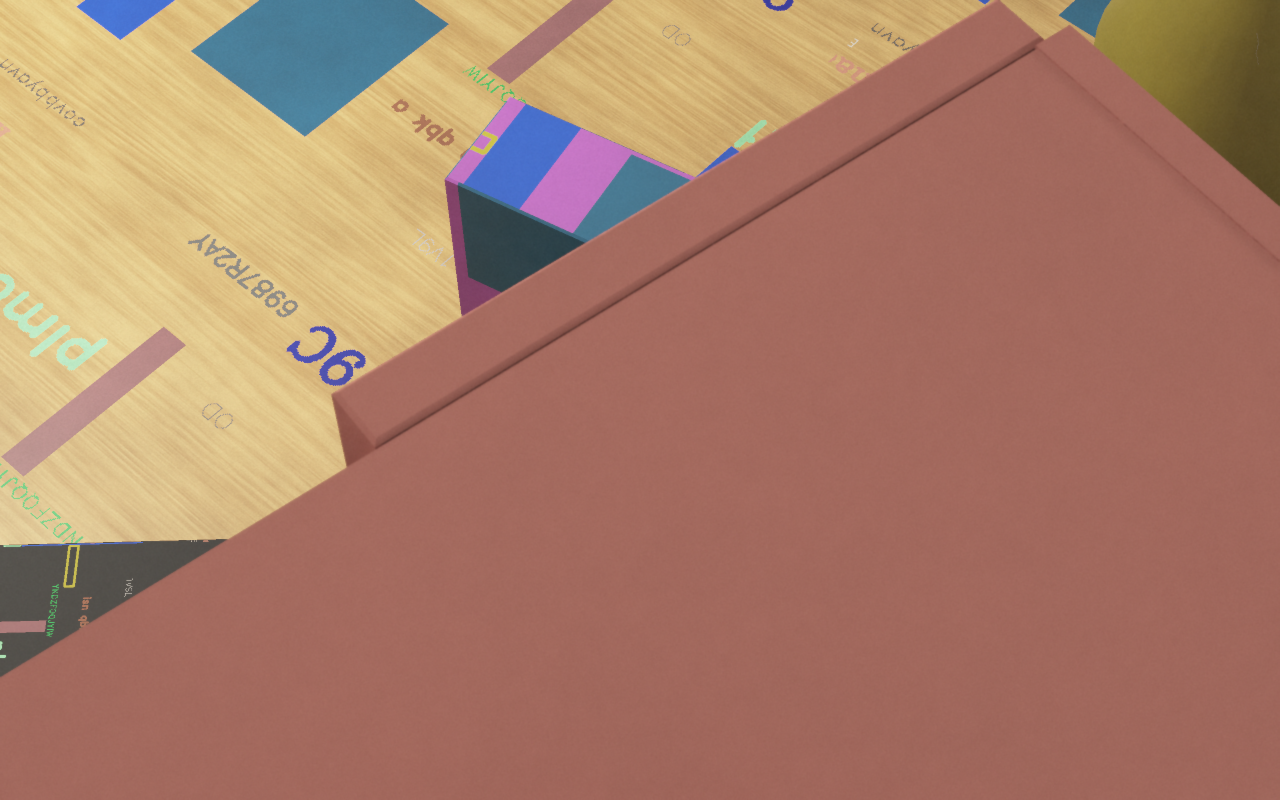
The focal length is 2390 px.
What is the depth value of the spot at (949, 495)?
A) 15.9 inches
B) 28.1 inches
A)

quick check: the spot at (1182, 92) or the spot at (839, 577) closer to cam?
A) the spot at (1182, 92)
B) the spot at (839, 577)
B)

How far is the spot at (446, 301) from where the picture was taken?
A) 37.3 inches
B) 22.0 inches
A)

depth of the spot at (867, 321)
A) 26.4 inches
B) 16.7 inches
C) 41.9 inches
B)

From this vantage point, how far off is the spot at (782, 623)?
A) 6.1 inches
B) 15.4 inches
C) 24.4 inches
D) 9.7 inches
B)

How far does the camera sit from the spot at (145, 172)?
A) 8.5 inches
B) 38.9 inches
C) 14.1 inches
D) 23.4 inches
B)

